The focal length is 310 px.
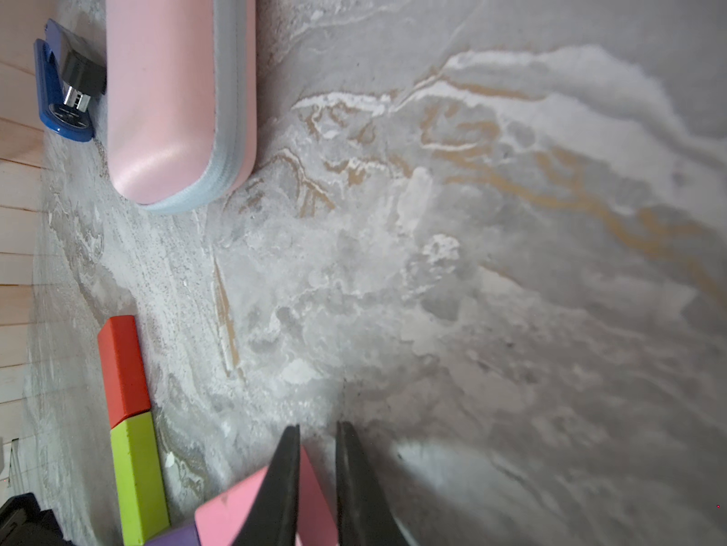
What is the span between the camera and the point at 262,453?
0.396 feet

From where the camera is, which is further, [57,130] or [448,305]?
[57,130]

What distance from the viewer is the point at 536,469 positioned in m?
0.074

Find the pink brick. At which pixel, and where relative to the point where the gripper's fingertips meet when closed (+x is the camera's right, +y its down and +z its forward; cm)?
(233, 515), offset (-3.4, 3.2, 1.1)

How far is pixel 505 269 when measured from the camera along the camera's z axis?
3.05 inches

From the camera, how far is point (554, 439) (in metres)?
0.072

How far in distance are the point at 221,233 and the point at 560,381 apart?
0.443 ft

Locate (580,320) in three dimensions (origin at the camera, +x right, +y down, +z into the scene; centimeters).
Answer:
(4.4, 0.9, 7.0)

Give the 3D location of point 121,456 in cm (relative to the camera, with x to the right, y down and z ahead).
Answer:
(-14.2, 10.0, 16.2)

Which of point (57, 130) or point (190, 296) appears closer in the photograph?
point (190, 296)

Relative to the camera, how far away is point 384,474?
0.076m

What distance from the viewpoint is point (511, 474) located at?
0.076m

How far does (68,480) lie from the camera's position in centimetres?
26.9

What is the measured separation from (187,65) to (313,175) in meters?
0.051

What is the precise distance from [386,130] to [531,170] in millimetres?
41

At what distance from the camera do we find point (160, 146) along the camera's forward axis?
0.096 meters

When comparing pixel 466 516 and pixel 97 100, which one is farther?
pixel 97 100

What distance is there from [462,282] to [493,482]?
45mm
